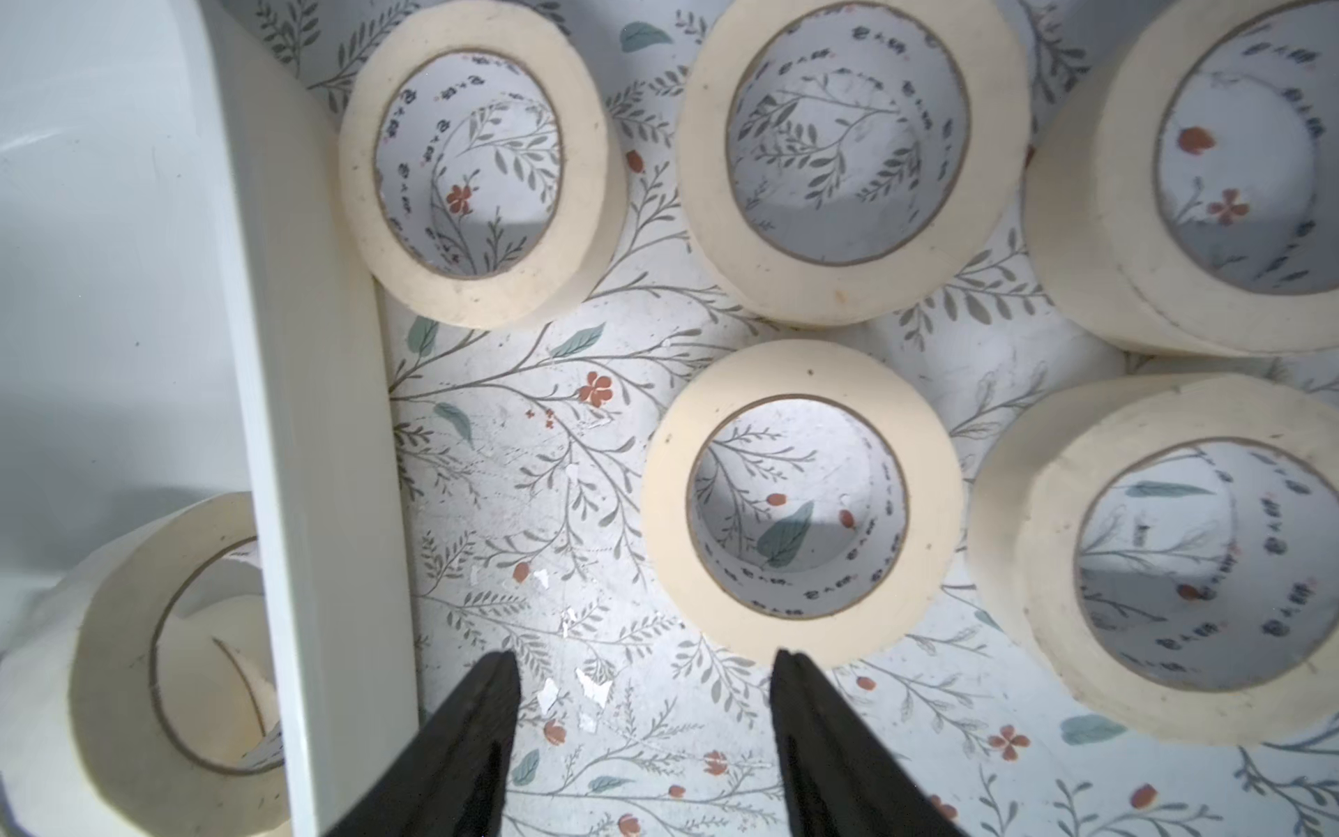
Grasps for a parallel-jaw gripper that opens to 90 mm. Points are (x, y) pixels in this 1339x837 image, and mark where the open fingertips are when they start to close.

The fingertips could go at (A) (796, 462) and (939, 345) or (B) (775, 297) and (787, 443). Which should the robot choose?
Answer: A

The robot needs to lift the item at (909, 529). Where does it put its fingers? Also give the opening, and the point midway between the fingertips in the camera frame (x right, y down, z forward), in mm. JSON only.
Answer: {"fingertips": [[840, 461], [943, 411]], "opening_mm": 44, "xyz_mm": [100, 10, 195]}

